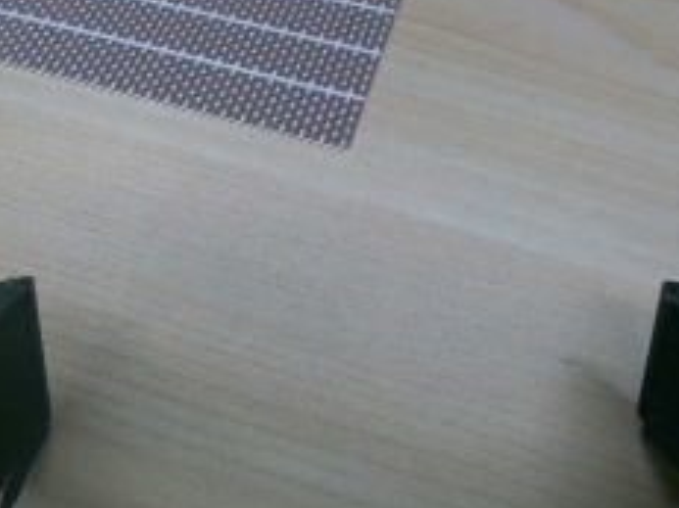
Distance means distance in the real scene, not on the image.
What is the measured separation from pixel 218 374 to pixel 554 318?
0.182 feet

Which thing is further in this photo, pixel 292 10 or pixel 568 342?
pixel 292 10

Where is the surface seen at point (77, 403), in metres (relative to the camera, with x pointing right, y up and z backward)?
(-0.040, -0.023, -0.095)

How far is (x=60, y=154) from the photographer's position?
116mm

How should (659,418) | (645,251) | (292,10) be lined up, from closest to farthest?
(659,418) → (645,251) → (292,10)

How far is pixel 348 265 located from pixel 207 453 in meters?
0.038

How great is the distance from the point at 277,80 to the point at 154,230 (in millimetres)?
41

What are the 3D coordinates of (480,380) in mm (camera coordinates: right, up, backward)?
(22, -20, -102)

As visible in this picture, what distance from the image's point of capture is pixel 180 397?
97mm

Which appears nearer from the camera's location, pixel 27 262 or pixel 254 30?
pixel 27 262

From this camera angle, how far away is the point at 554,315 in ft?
0.356

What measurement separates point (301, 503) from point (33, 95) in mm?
92

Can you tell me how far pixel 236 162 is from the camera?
4.63 inches

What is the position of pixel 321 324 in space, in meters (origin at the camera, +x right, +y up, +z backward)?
(-0.003, -0.012, -0.104)

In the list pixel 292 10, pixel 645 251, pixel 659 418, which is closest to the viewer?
pixel 659 418

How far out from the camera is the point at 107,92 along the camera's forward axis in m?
0.123

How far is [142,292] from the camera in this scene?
10.4 cm

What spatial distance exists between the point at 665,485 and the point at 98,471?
84 millimetres

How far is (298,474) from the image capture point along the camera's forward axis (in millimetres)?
93

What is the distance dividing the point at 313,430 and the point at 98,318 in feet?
0.128

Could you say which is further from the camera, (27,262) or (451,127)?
(451,127)

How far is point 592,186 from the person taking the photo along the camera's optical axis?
122 millimetres

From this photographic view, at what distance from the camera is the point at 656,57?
5.44 inches
